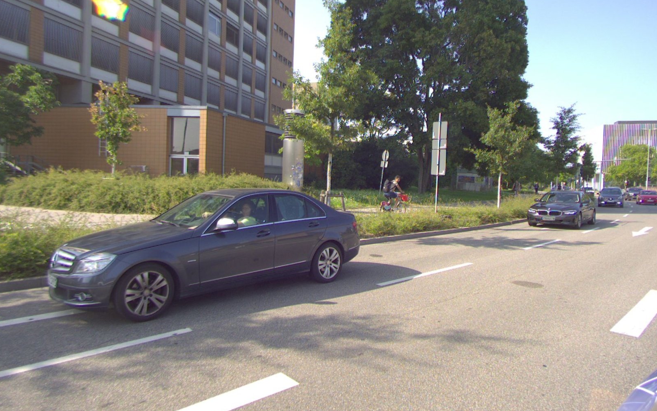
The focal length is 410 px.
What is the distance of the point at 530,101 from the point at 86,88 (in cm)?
3308

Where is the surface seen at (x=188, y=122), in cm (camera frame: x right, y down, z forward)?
(-866, -494, 2485)

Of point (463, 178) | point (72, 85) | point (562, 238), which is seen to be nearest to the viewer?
point (562, 238)

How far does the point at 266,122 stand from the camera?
53.5 meters

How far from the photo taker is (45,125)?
80.7 ft

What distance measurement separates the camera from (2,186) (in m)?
16.7

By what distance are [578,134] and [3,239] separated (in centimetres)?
3069

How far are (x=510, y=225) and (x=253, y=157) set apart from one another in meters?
16.7

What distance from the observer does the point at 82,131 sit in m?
24.0

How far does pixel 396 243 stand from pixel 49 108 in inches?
955

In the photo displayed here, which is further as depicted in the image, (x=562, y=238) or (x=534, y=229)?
(x=534, y=229)

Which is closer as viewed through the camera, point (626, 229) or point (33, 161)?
point (626, 229)

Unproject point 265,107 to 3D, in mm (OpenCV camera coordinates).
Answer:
(-8358, -12530, 53373)

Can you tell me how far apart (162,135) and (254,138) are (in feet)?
19.8

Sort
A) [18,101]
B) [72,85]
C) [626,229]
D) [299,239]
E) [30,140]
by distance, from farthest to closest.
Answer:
[72,85] > [30,140] > [18,101] > [626,229] > [299,239]

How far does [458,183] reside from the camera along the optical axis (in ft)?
148

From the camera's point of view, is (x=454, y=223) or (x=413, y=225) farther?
(x=454, y=223)

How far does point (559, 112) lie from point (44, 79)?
32086 millimetres

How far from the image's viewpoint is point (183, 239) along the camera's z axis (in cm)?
472

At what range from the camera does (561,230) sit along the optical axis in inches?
584

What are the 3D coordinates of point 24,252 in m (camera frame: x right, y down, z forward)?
(-4.51, 0.67, 5.99)

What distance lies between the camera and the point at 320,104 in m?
10.1

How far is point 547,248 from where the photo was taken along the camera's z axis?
10.2 metres
